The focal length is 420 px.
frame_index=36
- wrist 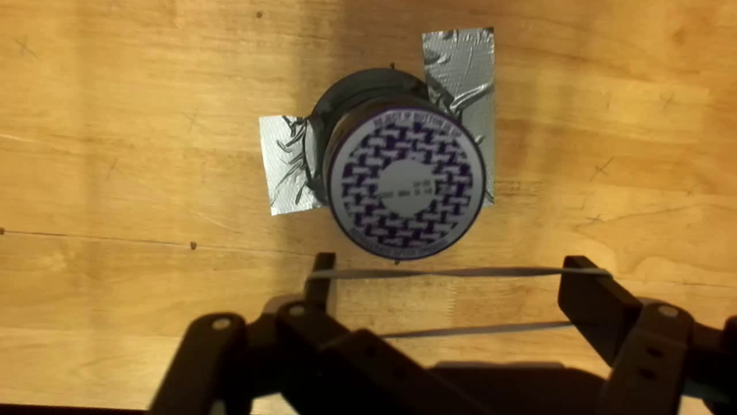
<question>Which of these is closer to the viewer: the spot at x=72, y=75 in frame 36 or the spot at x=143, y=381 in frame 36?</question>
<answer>The spot at x=72, y=75 in frame 36</answer>
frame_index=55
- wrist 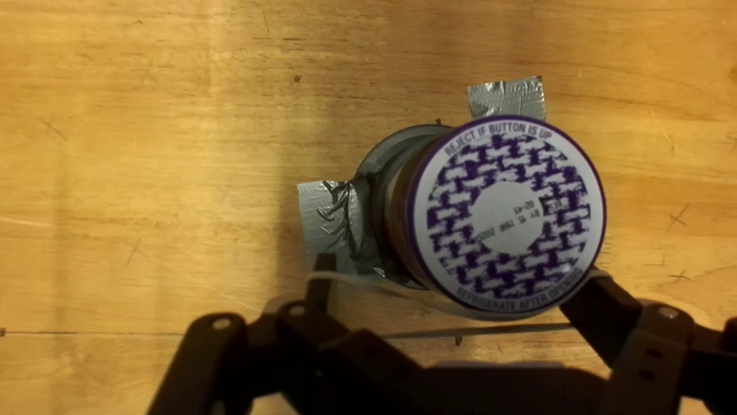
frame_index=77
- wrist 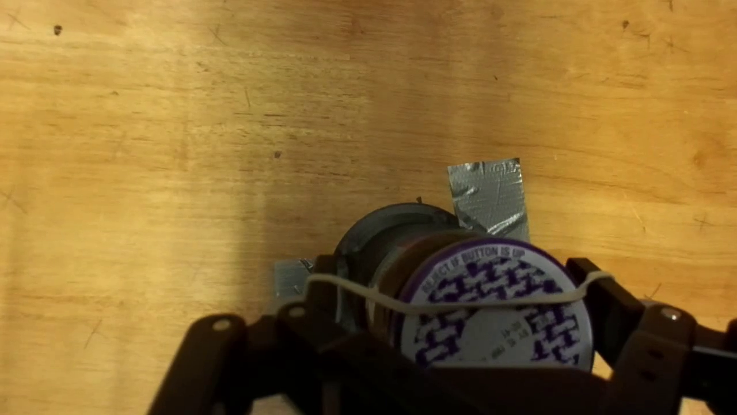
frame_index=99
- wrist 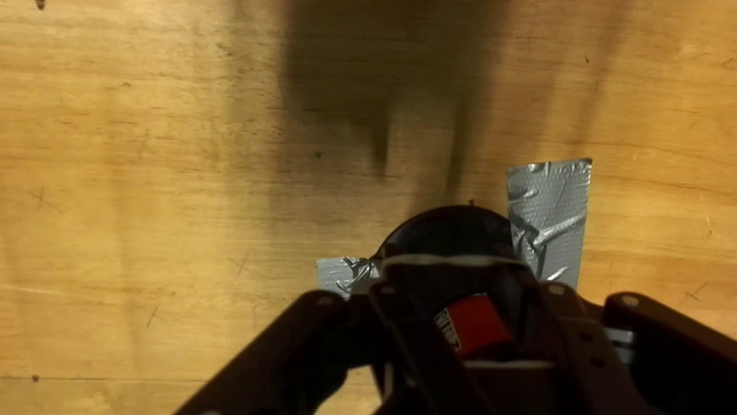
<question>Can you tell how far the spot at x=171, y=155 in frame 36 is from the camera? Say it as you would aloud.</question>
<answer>Twenty-nine centimetres</answer>
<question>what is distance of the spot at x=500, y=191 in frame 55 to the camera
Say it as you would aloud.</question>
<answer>Fourteen centimetres</answer>
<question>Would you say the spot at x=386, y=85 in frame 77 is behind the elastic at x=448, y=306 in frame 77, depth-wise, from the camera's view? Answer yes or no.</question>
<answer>Yes</answer>
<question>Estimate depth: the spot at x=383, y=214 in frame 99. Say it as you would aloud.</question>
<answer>Twenty-four centimetres</answer>
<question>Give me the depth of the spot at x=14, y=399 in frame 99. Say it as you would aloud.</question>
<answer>Twenty-eight centimetres</answer>
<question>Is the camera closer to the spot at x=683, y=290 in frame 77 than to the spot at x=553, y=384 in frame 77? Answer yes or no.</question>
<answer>No</answer>
